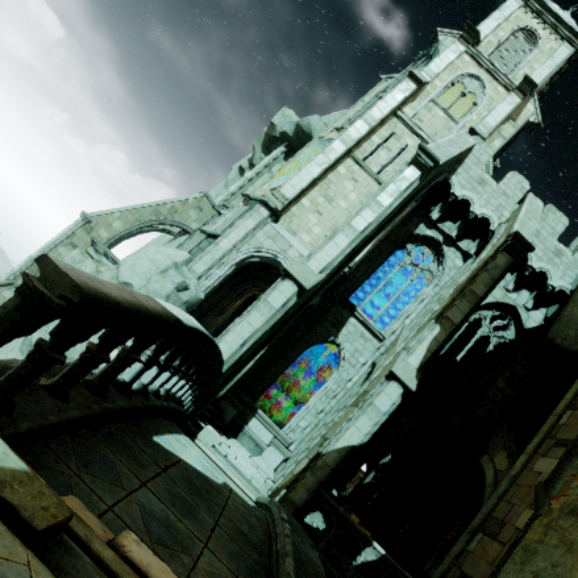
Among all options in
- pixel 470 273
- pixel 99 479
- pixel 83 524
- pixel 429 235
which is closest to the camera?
pixel 83 524

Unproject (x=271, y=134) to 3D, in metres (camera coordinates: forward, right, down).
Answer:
(30.03, -1.05, -10.32)

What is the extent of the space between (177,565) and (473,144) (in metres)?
20.2

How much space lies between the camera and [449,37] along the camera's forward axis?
24730 millimetres

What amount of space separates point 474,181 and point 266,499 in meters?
16.9

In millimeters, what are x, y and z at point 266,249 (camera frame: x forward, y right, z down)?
(18788, -923, -1664)

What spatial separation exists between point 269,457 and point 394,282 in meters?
13.8

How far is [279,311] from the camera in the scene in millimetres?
12257

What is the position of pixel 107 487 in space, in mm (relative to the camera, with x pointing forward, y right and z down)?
(3856, -1670, 1840)

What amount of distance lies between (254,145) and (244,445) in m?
22.3

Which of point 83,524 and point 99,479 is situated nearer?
point 83,524

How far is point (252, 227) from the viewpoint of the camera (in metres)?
18.9

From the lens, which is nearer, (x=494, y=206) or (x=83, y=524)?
(x=83, y=524)

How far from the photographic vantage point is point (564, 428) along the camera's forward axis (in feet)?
43.3

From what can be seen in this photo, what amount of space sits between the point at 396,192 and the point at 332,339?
6.98 metres

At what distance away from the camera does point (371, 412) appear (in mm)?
11421

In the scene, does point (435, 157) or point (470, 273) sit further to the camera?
point (470, 273)

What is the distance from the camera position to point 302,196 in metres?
20.2

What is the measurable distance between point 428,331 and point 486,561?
274 inches

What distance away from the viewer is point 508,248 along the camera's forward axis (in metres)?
13.6

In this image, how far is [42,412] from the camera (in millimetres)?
3530

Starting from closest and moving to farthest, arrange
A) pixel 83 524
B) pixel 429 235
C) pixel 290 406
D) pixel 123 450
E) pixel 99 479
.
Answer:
1. pixel 83 524
2. pixel 99 479
3. pixel 123 450
4. pixel 429 235
5. pixel 290 406

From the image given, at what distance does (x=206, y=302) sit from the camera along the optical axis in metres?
23.3
